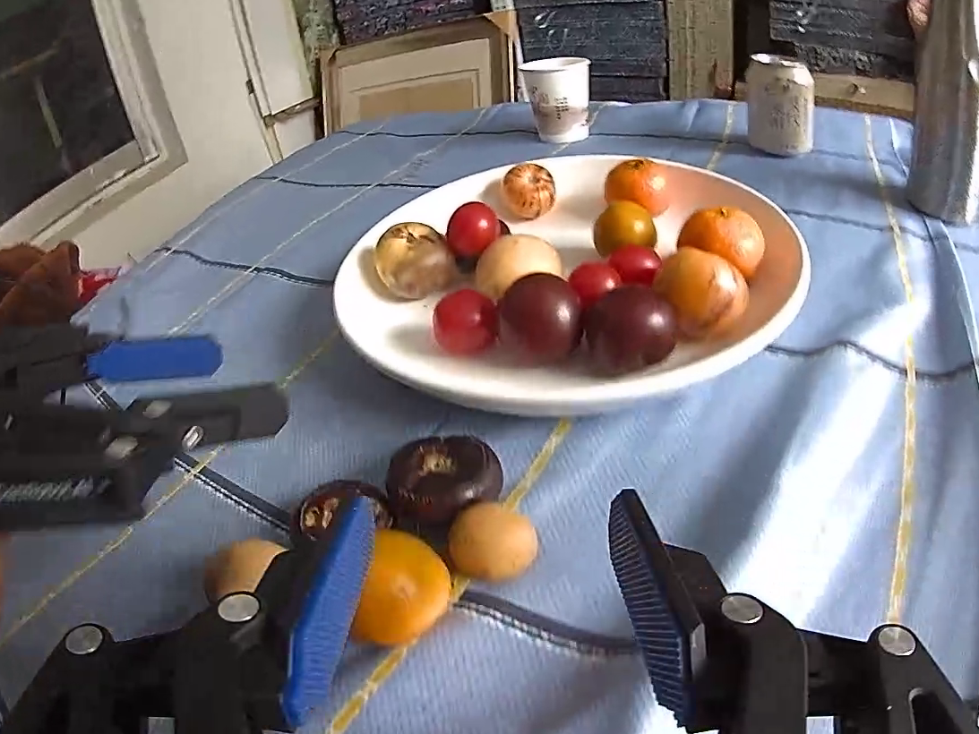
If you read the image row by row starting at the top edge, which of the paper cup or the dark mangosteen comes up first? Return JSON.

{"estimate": "the paper cup"}

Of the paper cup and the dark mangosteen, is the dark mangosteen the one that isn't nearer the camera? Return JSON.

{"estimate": "no"}

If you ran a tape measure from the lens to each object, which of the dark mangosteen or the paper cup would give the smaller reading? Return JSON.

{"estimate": "the dark mangosteen"}

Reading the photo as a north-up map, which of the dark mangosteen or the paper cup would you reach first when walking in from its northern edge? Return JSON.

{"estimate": "the paper cup"}

